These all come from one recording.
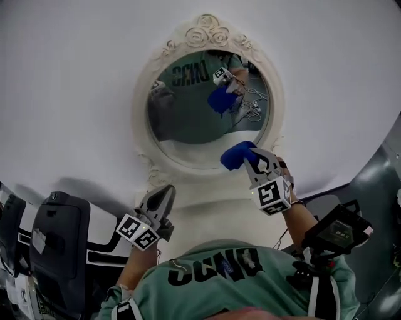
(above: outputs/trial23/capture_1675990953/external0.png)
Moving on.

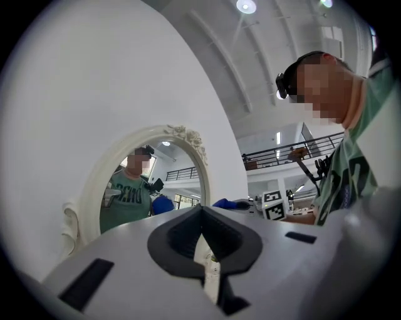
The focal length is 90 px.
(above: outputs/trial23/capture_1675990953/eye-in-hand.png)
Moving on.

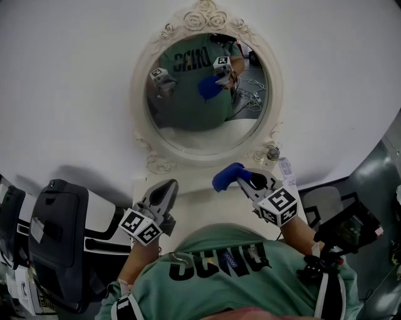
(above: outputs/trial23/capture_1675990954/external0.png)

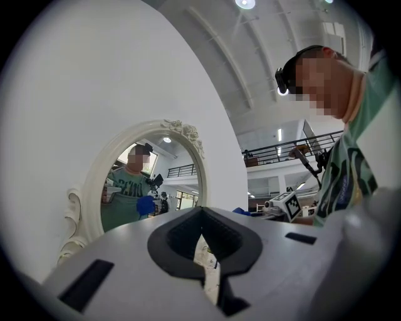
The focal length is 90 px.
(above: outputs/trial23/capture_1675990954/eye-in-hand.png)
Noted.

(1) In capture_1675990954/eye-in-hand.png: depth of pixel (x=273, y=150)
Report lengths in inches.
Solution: 158.8
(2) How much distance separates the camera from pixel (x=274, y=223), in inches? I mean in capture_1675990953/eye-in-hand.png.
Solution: 2.2
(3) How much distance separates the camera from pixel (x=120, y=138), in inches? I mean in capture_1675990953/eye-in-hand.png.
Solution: 9.4
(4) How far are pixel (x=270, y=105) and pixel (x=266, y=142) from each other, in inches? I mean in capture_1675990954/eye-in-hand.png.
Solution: 81.3
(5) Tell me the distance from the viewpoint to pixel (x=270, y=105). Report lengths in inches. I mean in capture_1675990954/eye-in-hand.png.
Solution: 148.2
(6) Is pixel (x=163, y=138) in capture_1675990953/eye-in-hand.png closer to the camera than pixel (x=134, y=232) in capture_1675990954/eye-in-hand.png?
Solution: No.
